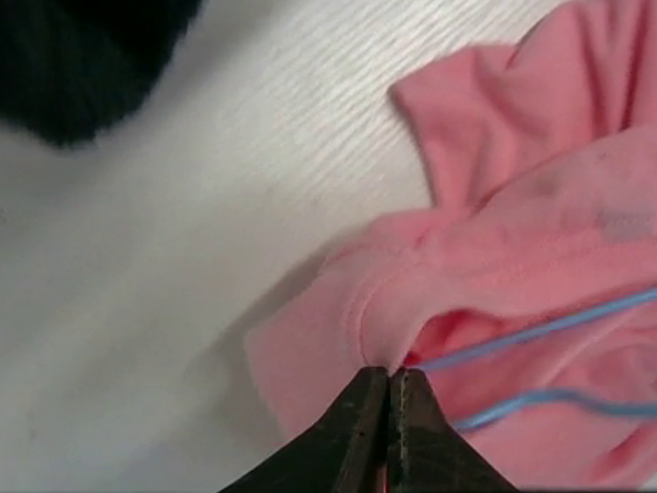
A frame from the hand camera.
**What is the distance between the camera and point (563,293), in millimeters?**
204 millimeters

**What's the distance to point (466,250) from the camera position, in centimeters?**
21.6 centimeters

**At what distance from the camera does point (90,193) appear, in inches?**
9.5 inches

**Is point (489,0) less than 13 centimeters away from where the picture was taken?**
no

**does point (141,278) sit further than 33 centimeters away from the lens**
no

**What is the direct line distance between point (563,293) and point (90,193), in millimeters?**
160 millimeters

